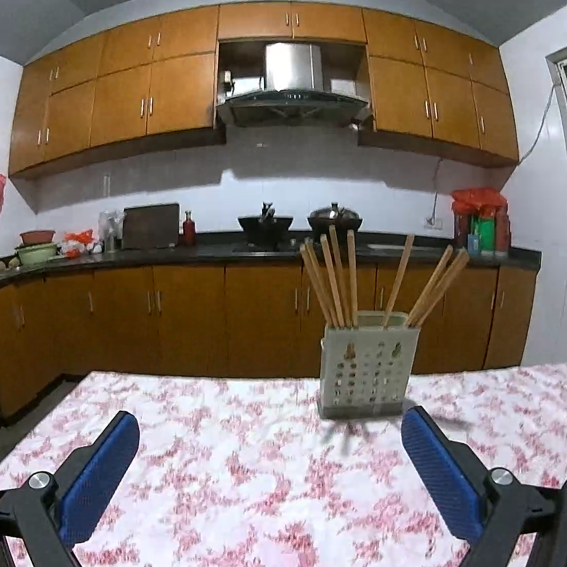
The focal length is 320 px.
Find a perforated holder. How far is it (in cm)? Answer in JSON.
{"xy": [367, 363], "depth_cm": 41.9}
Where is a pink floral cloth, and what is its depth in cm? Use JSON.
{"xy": [252, 516], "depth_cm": 27.6}
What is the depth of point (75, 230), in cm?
203.2
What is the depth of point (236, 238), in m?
2.055
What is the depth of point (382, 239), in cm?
202.5
